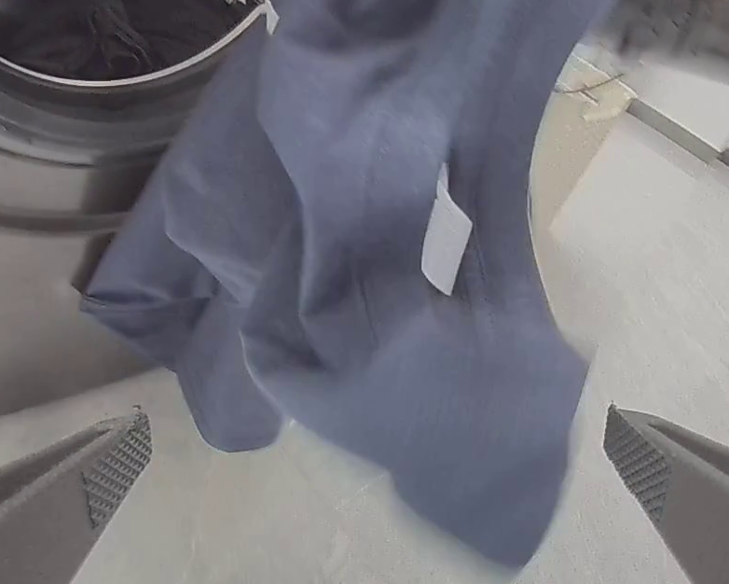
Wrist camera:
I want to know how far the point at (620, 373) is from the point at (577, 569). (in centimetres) 36.5 cm
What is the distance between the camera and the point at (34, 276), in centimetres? 32.8 cm
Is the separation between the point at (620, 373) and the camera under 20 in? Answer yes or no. no
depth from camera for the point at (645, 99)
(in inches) 80.1 in
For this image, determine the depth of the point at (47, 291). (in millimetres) 346 mm
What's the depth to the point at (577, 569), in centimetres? 51.2 cm
